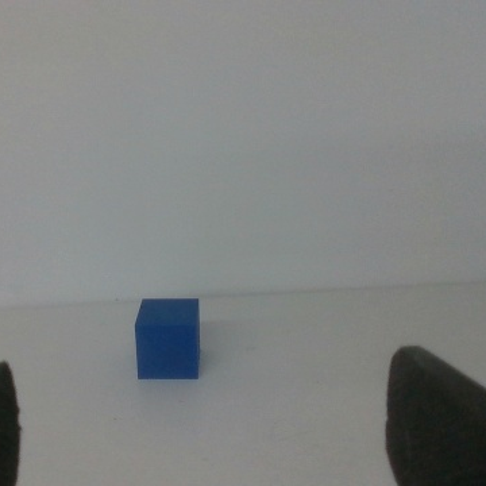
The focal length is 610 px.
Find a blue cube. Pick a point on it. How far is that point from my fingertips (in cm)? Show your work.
Where the fingertips would meet: pixel (207, 402), depth: about 11.9 cm
Blue cube: pixel (168, 338), depth: about 50.1 cm
Ahead = object depth - fingertip depth = 50.1 - 11.9 = 38.2 cm
Right of the fingertips: about -2.0 cm
Down from the fingertips: about 4.7 cm
Distance = sqrt(ahead^2 + right^2 + down^2) = sqrt(38.2^2 + (-2.0)^2 + 4.7^2) = 38.5 cm
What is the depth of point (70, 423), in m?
0.469
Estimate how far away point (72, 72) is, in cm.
58.9
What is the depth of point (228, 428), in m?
0.453
